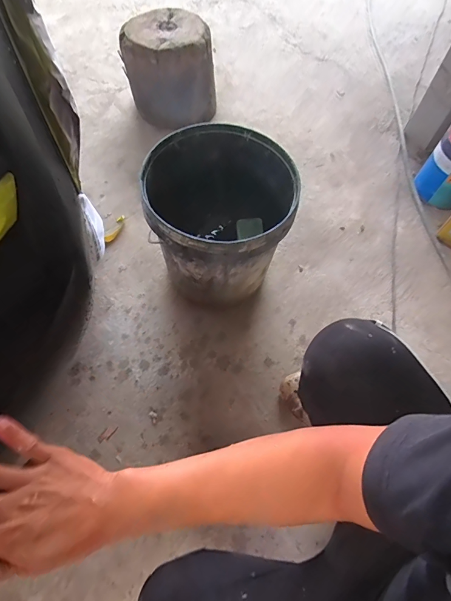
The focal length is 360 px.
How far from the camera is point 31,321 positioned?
15.31 inches

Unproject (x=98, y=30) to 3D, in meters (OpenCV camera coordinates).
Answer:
(-0.491, -1.045, 1.386)

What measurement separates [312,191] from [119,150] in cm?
63.4

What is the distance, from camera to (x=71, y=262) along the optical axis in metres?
0.391

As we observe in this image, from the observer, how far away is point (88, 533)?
0.994 ft

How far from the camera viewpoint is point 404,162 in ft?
3.848

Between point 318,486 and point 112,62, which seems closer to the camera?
point 318,486

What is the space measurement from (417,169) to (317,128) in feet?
1.162

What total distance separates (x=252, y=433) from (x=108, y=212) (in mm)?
730

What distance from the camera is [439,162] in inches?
39.10

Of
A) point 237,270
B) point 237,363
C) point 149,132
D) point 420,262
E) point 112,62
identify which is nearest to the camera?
point 237,270

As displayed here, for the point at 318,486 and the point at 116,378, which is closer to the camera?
the point at 318,486

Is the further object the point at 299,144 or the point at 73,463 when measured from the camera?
the point at 299,144

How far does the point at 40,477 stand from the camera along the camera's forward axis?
1.015 ft

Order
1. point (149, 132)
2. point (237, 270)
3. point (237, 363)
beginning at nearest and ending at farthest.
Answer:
point (237, 270) < point (237, 363) < point (149, 132)

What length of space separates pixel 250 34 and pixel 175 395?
1.383 metres

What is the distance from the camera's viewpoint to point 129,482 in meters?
0.332

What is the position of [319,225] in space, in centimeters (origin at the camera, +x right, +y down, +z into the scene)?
(27.9, -22.0, 105.5)

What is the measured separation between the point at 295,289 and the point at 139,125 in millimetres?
766

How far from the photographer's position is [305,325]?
905mm

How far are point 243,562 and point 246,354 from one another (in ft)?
1.435

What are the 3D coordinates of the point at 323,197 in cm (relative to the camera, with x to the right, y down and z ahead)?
(30.5, -31.9, 110.6)

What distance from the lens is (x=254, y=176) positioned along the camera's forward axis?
78.2cm
